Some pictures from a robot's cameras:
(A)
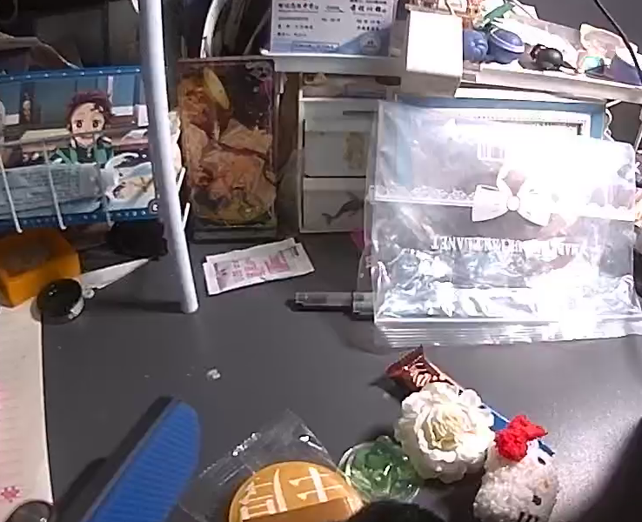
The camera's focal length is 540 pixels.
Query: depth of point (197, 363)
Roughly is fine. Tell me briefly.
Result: Roughly 354 millimeters.
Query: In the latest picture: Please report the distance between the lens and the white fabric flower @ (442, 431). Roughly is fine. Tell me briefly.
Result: Estimated at 276 millimeters.
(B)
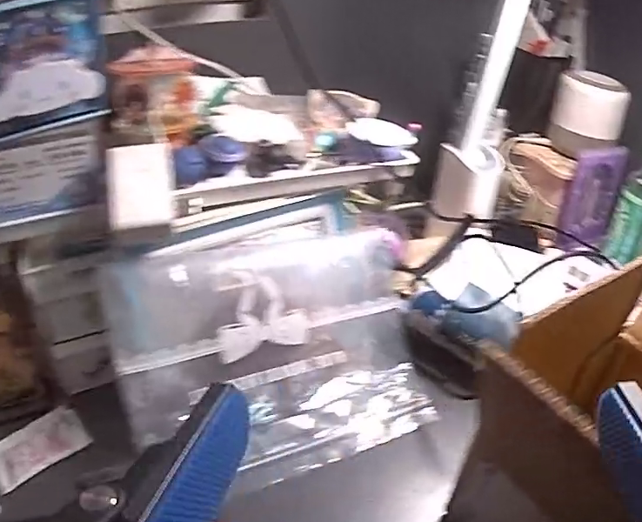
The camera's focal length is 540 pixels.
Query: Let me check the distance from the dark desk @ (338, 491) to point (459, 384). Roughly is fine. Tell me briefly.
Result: Around 150 millimeters, point to point.
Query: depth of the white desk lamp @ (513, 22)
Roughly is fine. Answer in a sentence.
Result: It's about 422 millimeters away.
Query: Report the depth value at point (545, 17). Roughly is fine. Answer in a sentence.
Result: Point (545, 17) sits about 574 millimeters away.
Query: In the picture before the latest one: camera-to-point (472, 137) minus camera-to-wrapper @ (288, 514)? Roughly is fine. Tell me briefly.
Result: By about 122 millimeters.
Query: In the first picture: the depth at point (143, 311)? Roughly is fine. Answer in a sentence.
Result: That's 391 millimeters.
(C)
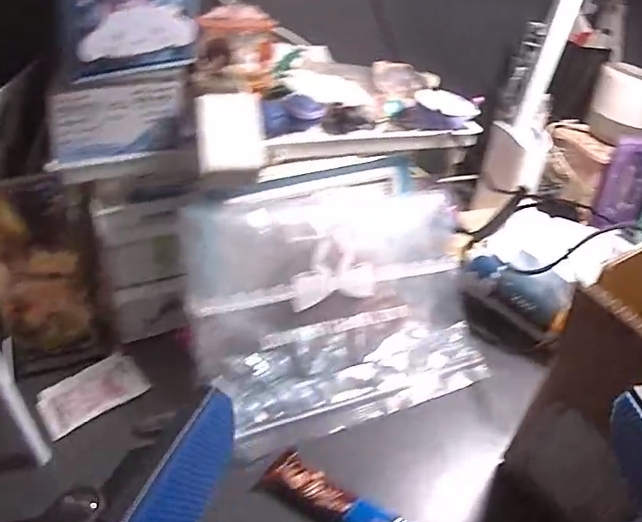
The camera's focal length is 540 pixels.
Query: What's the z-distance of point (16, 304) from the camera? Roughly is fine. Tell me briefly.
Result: Roughly 357 millimeters from the viewpoint.
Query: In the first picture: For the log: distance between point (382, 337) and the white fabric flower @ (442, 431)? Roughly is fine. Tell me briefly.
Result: roughly 103 millimeters
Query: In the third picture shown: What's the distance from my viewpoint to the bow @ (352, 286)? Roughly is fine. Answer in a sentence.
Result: It's about 403 millimeters away.
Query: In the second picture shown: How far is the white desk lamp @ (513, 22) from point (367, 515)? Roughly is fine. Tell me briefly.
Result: Roughly 425 millimeters.
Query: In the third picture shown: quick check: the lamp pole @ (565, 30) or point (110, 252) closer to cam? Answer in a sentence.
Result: Point (110, 252) is in front.
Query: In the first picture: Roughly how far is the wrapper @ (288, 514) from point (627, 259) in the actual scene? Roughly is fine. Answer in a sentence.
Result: It comes to 335 millimeters.
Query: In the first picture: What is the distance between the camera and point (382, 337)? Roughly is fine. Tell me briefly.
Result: Maybe 368 millimeters.
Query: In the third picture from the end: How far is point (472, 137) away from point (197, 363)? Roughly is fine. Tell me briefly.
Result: 254 millimeters
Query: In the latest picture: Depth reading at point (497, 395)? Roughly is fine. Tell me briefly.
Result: Roughly 407 millimeters from the viewpoint.
